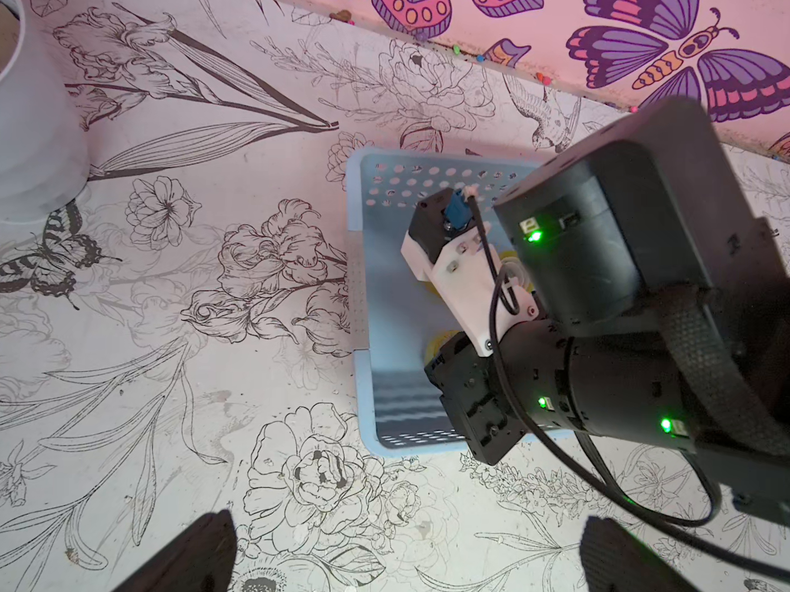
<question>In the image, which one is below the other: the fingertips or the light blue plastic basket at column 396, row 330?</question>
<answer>the fingertips</answer>
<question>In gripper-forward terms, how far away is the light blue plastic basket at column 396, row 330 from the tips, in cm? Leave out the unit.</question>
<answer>23.8</answer>
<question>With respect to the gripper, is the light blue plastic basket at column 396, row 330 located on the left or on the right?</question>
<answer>left</answer>
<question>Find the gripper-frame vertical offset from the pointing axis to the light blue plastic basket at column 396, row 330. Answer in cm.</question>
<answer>down by 6.9</answer>
